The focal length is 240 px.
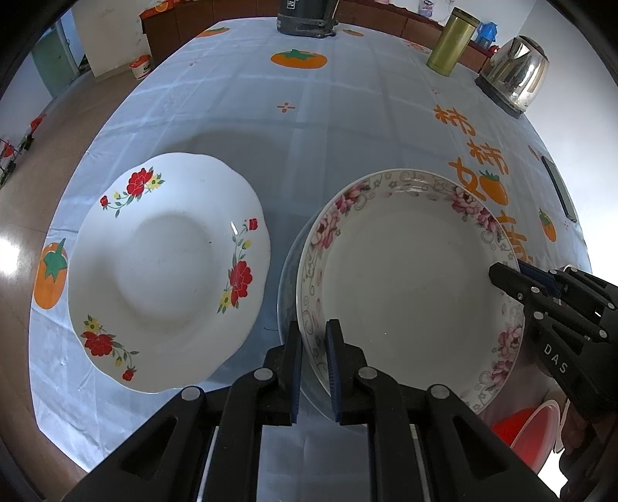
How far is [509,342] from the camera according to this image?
129mm

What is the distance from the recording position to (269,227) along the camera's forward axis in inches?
7.03

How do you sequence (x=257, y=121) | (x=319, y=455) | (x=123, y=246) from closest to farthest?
(x=319, y=455) < (x=123, y=246) < (x=257, y=121)

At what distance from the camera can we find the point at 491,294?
0.15 meters

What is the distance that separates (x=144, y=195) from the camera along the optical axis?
6.25 inches

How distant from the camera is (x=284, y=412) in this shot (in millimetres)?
65

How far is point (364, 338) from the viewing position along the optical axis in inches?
5.60

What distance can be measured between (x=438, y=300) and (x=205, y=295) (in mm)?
167

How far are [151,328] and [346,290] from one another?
0.469 ft

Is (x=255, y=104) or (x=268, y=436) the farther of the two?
(x=255, y=104)

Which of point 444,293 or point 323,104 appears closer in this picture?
point 444,293

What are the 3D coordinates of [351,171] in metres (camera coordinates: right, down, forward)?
(0.037, -0.087, 0.204)

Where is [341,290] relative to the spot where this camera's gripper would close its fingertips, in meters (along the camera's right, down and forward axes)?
(0.019, -0.020, 0.015)

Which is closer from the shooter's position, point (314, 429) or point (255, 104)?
point (314, 429)

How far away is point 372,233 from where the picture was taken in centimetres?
15.4

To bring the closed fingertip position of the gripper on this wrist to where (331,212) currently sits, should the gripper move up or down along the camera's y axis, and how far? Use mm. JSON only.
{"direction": "up", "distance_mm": 66}

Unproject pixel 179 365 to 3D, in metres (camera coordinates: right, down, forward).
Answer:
(-0.083, 0.062, 0.124)

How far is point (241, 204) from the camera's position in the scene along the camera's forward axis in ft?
0.51

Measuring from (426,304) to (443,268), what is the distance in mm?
31

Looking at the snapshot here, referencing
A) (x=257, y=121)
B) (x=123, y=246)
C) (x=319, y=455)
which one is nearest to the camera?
(x=319, y=455)

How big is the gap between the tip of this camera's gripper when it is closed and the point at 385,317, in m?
0.05

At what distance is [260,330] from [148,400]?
11.2 centimetres

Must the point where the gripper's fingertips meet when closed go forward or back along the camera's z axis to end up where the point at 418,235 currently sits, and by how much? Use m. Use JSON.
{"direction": "forward", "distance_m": 0.028}

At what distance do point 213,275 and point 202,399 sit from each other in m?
0.11

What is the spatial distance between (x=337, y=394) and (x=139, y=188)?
207 mm

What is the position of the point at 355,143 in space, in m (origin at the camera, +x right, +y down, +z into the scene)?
(0.044, -0.124, 0.216)

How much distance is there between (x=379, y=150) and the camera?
217mm
